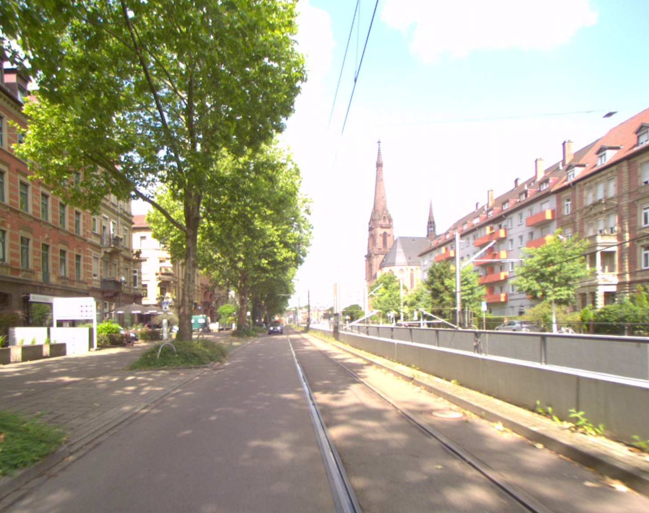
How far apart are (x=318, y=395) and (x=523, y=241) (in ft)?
175

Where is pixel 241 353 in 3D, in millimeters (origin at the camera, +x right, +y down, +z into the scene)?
(-4451, 5073, 20338)

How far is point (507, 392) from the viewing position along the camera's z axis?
6419mm

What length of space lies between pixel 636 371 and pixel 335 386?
34.9 feet

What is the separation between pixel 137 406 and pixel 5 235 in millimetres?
21705

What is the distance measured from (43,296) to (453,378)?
87.2 feet

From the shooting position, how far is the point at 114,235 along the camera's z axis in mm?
38408

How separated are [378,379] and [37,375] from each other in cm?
1025

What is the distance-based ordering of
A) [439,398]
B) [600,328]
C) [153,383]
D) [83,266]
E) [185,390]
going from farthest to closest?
[600,328], [83,266], [153,383], [185,390], [439,398]

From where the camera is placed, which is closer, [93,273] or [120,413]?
[120,413]

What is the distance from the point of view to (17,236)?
2326 centimetres

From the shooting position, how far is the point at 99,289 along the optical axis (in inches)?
1298

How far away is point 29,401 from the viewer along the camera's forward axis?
24.5 feet

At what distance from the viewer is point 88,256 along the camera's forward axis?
32.1 m

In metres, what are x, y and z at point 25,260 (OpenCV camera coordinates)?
(-19.44, 0.17, 24.41)

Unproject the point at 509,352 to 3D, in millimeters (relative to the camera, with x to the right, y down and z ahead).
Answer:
(9206, 4983, 21033)

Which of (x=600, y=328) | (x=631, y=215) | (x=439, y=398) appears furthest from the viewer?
(x=631, y=215)

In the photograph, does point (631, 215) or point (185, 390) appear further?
point (631, 215)

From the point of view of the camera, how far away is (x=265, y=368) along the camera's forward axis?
13733 millimetres

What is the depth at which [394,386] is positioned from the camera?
9.61m

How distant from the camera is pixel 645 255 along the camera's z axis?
3770 centimetres

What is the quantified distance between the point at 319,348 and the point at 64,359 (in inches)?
505

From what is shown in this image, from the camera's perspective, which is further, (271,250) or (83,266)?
(271,250)
